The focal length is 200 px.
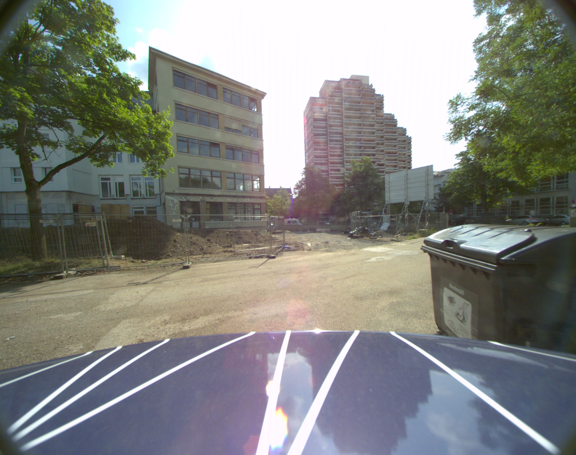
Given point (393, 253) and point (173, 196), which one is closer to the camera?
point (393, 253)

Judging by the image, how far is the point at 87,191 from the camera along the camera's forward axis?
26.2 meters

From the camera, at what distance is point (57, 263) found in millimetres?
7630

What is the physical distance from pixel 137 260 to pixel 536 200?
1851 inches

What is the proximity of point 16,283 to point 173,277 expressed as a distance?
4487 millimetres

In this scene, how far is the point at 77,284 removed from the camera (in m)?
6.05

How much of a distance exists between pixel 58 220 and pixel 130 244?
3777 millimetres

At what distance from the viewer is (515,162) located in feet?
23.9

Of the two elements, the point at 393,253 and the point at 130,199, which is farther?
the point at 130,199

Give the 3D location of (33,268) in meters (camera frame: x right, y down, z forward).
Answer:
(-8.67, 1.29, 6.85)

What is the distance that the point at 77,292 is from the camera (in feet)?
17.5

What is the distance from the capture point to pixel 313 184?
40200mm

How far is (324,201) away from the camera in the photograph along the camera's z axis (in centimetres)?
3743

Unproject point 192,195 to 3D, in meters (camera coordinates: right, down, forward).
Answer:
(-12.01, -4.21, 25.19)

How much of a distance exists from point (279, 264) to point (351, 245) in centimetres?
858

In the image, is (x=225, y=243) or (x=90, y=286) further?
(x=225, y=243)

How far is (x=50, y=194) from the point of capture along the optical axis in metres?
23.5

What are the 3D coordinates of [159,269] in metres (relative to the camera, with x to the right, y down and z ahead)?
(-5.04, 1.55, 7.89)

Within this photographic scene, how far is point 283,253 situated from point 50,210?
30.3 metres

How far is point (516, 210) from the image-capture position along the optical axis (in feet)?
117

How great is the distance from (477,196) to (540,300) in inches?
1583

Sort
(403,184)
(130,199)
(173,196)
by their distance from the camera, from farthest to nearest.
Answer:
(130,199) > (173,196) > (403,184)

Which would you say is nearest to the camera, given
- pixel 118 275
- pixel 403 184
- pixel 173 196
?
pixel 118 275
